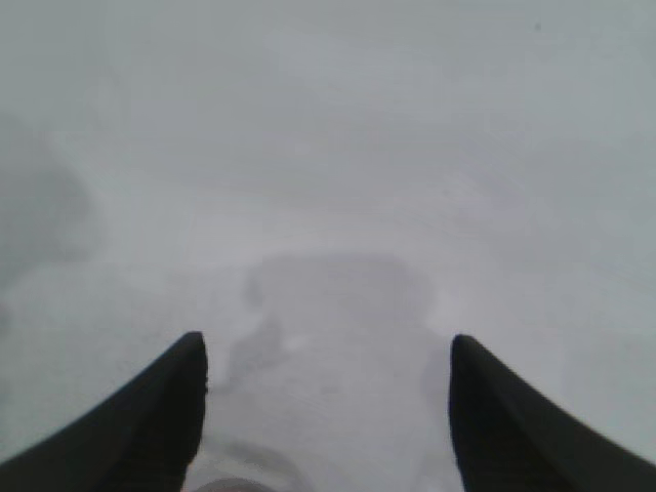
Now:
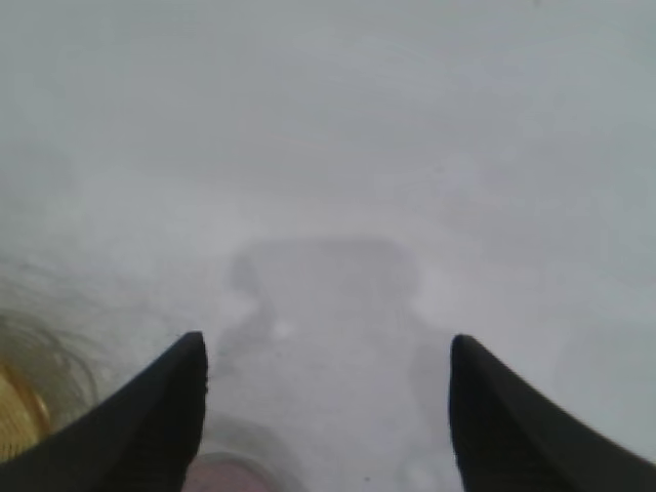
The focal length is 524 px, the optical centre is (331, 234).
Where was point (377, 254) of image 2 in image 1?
[385, 268]
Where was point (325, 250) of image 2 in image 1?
[333, 264]
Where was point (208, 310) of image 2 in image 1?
[217, 324]
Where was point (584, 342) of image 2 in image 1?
[595, 357]
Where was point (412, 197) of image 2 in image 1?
[420, 211]
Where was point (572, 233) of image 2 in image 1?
[581, 246]
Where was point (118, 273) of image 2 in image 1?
[129, 287]
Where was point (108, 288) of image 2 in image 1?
[118, 302]
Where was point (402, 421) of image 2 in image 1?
[411, 437]
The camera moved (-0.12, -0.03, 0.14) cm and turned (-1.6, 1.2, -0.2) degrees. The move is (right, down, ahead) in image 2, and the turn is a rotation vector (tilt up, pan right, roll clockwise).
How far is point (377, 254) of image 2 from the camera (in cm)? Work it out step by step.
Match in image 1: (385, 268)
Lens distortion: small
Without the rotation = (385, 268) rotated by (1.6, -1.2, 0.2) degrees = (374, 253)
Disparity in x = 374 - 377 = -3 px, too small to triangulate
Estimated depth: about 23.8 cm
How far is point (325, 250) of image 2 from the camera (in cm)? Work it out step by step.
Match in image 1: (333, 264)
Lens distortion: small
Without the rotation = (333, 264) rotated by (1.6, -1.2, 0.2) degrees = (322, 249)
Disparity in x = 322 - 325 = -3 px, too small to triangulate
Estimated depth: about 23.9 cm
